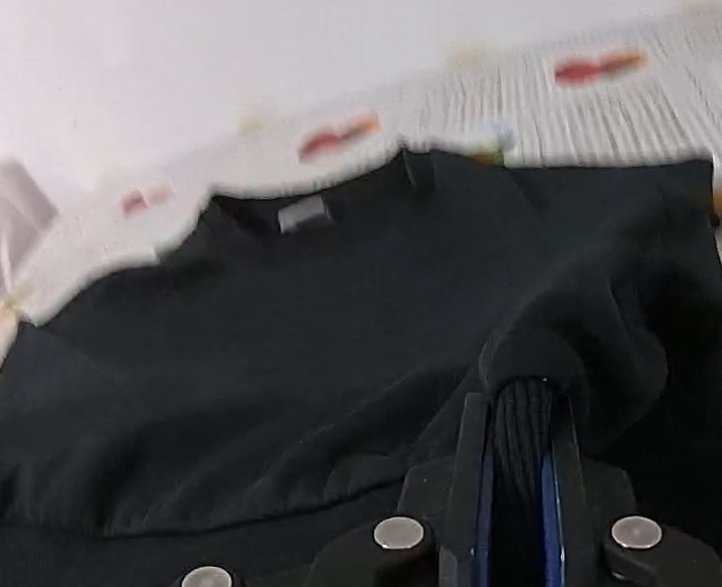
[INFO] distance from camera to point column 142, row 303: 0.453 m
[INFO] nearest to cam (point column 461, row 544|point column 175, row 95): Point column 461, row 544
[INFO] point column 461, row 544 to point column 175, row 95 dist: 0.700 m
[INFO] point column 202, row 354 depth: 0.372 m
[INFO] point column 671, row 238 observed depth: 0.260 m
[INFO] measured depth of point column 345, row 146: 0.551 m
[INFO] point column 297, row 279 range from camera: 0.389 m
